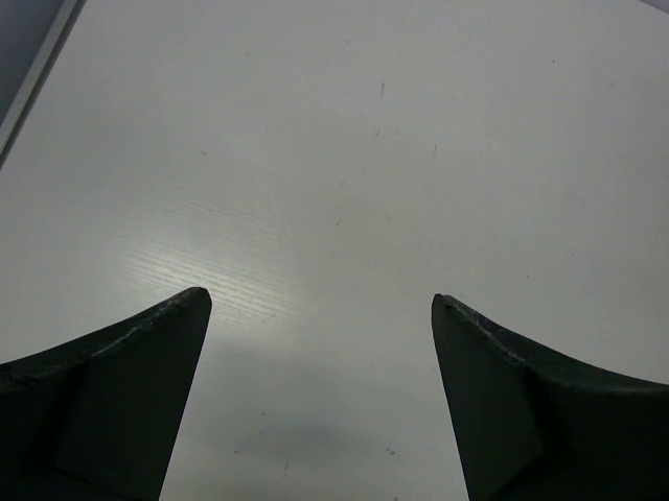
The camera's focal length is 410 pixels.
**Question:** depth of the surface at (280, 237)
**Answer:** 37.9 cm

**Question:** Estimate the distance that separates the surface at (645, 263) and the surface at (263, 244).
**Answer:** 42.3 cm

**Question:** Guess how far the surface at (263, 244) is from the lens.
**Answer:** 37.5 cm

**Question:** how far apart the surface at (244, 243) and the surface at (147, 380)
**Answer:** 27.2 cm

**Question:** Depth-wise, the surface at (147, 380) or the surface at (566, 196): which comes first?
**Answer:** the surface at (147, 380)

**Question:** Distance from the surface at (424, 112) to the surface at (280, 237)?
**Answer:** 20.7 cm

